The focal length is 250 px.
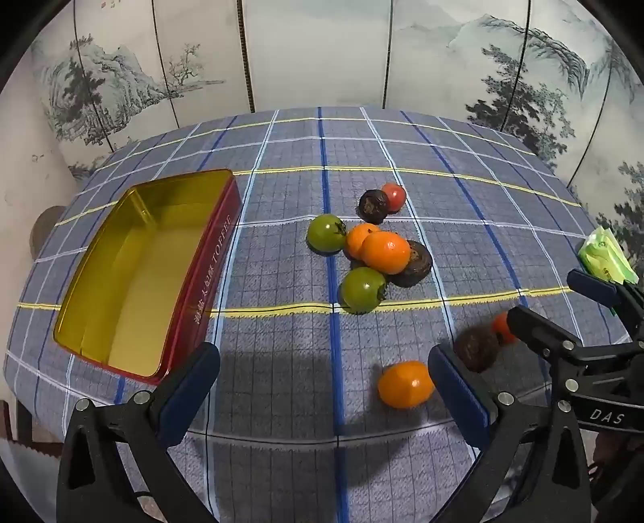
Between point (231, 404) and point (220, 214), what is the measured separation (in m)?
0.171

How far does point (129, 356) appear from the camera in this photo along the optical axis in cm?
17.5

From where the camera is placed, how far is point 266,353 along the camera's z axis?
185mm

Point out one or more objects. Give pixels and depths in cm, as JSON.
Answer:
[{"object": "lone orange", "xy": [407, 384], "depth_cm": 14.3}, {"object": "red tomato", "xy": [395, 196], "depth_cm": 26.0}, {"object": "dark fruit", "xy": [373, 206], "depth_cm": 25.1}, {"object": "tin", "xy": [133, 278], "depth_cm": 22.7}, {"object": "green tomato", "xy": [326, 233], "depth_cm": 22.1}, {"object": "checked tablecloth", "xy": [282, 362], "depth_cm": 18.1}]

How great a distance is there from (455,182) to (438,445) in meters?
0.350

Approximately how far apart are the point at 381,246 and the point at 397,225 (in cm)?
9.8

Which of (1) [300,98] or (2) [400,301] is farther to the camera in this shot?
(1) [300,98]

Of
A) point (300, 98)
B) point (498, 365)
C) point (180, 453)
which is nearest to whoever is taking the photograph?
point (180, 453)

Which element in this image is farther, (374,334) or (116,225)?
(116,225)

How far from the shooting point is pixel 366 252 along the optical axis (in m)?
0.190

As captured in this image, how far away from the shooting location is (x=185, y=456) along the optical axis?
0.429ft

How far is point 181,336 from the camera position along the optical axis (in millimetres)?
155

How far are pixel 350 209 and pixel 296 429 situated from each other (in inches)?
9.11

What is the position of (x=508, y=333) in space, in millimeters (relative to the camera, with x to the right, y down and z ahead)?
(159, 52, 164)

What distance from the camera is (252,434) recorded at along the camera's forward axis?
0.485ft

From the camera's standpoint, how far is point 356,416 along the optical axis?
0.157 m

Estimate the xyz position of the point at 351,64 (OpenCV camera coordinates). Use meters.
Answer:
(0.101, -0.722, 0.632)

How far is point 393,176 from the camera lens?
32.4 centimetres
